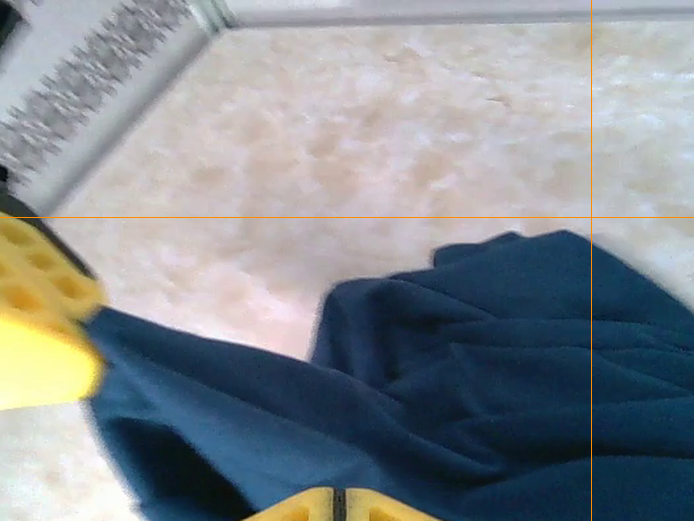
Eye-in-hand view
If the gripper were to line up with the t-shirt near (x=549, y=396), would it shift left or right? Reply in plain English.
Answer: It's right for the t-shirt near (x=549, y=396).
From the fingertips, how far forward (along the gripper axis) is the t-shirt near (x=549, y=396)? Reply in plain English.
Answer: 0.173 meters or so.
